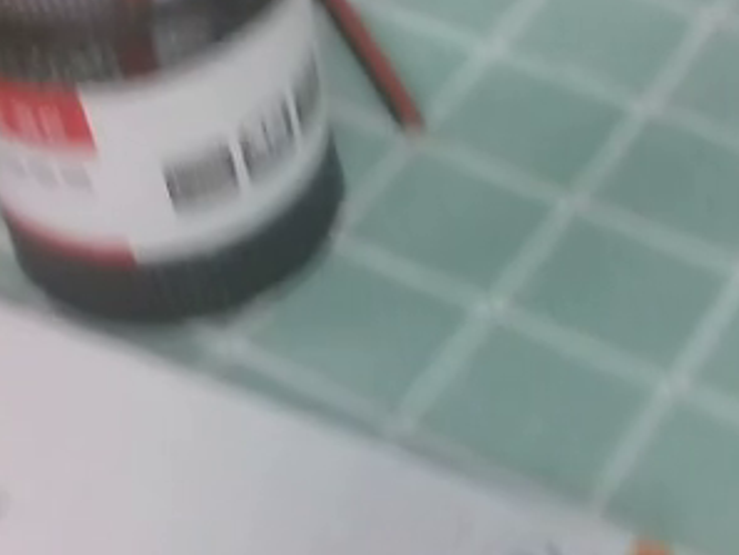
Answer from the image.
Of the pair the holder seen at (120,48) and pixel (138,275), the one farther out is pixel (138,275).
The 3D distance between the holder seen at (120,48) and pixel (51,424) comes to 4 in.
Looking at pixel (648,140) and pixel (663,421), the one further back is pixel (648,140).
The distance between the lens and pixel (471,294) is 14 in.
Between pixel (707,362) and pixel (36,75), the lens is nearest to pixel (36,75).
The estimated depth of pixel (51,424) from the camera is 13 in.
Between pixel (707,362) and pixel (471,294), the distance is 2 in.
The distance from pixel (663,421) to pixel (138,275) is 5 in.
